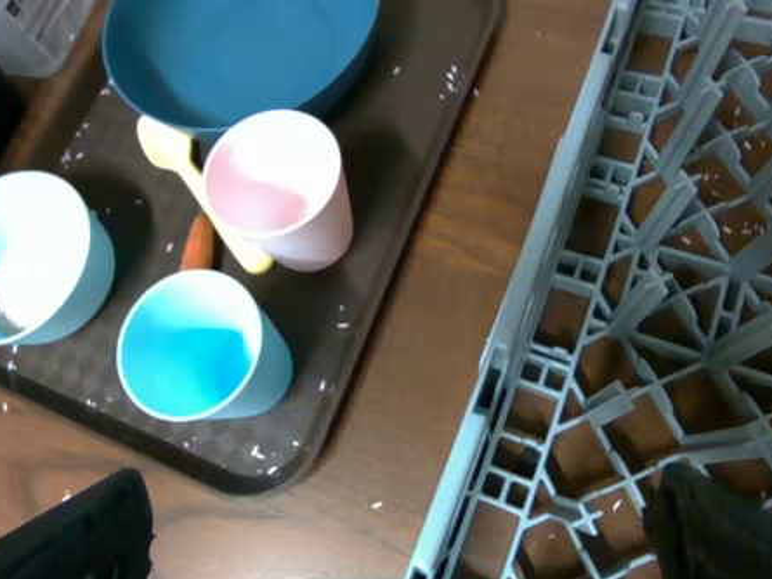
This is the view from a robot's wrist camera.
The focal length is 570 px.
Q1. To get the light blue cup located at (23, 210) sliding toward the pink cup located at (274, 175), which side of it do I hit, left or right, camera view?
A1. left

Q2. Laying a cloth over one half of the frame, left or right, which half leaves the light blue cup located at (23, 210) uncovered?
A2. right

